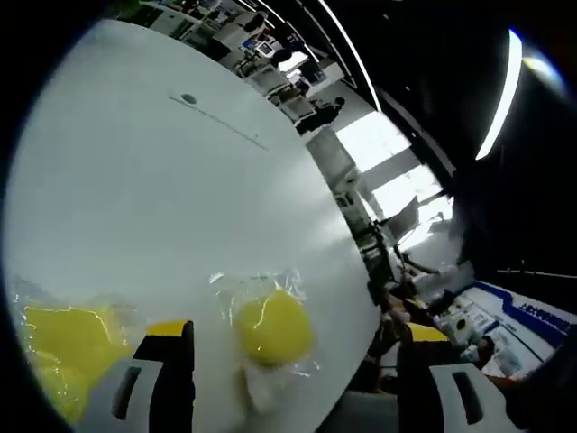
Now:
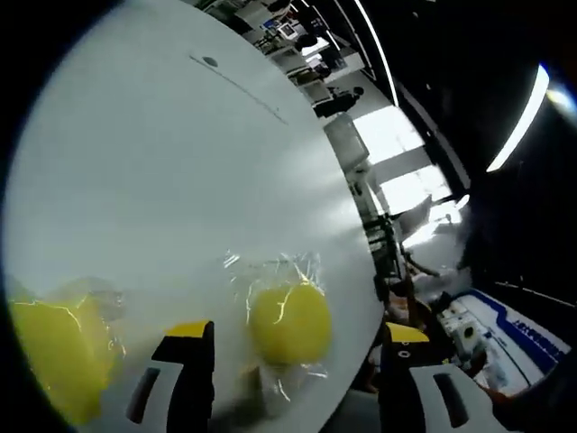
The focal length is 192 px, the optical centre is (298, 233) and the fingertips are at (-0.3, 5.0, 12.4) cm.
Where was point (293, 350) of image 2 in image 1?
[274, 351]
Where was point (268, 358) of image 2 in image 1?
[253, 360]
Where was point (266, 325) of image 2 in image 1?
[248, 329]
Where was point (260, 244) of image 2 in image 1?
[251, 261]
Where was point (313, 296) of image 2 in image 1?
[291, 303]
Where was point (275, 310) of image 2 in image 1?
[256, 315]
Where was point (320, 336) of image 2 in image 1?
[298, 338]
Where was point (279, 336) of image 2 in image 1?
[260, 338]
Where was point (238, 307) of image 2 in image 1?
[224, 315]
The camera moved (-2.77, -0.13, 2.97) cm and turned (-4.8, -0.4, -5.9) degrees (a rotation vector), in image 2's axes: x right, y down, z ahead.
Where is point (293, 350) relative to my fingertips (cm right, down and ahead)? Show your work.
Match in image 1: (274, 351)
Lens distortion: too large to triangulate
Estimated depth: about 13.5 cm
Right of the camera: about -0.4 cm
Down from the camera: about 9.5 cm
Offset = (right, down, depth) - fingertips = (-0.4, 9.5, 13.5) - (-0.3, 5.0, 12.4) = (-0.1, 4.5, 1.1) cm
Between the fingers? no
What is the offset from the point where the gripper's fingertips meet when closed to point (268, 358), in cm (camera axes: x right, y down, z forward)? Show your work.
Match in image 1: (253, 360)
Lens distortion: too large to triangulate
Estimated depth: about 14.3 cm
Right of the camera: about -2.7 cm
Down from the camera: about 11.2 cm
Offset = (right, down, depth) - fingertips = (-2.7, 11.2, 14.3) - (-0.3, 5.0, 12.4) = (-2.4, 6.2, 1.9) cm
Between the fingers? no
